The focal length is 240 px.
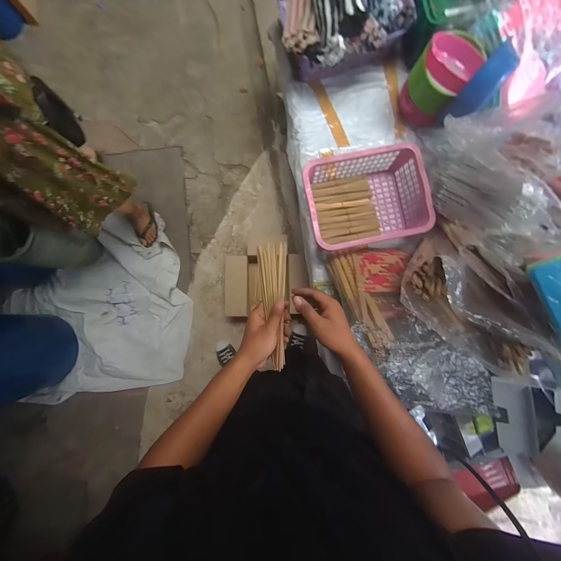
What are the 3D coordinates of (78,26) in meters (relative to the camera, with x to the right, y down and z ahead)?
(-1.117, -1.400, 1.347)

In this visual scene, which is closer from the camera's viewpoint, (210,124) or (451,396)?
(451,396)

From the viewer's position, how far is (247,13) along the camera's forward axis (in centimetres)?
141.2

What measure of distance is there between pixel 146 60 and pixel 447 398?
6.695ft

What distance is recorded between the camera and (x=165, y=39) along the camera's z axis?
1368 millimetres

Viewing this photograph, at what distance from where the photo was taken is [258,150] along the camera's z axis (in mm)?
1376

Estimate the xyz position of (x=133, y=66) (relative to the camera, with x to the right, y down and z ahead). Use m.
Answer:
(-0.818, -1.192, 1.360)

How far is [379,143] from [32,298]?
1.81 metres

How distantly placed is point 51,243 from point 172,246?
1.549ft

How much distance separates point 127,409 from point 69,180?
106.6 centimetres

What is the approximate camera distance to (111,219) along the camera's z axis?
1.28 meters

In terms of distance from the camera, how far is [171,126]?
137.3cm

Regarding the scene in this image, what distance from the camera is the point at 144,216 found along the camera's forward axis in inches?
49.79

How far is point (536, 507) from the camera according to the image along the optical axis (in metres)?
1.19

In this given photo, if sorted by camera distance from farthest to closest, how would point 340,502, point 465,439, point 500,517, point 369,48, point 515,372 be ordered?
point 500,517
point 369,48
point 465,439
point 515,372
point 340,502

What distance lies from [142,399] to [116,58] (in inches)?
73.10

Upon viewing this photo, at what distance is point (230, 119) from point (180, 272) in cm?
90.7

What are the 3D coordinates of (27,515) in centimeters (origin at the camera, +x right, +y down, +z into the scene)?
(-116.9, 108.8, 113.0)

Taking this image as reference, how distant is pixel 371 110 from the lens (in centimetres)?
95.0

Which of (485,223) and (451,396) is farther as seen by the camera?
(485,223)

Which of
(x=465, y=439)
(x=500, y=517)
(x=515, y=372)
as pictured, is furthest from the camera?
(x=500, y=517)

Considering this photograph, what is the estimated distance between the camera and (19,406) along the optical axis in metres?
1.12
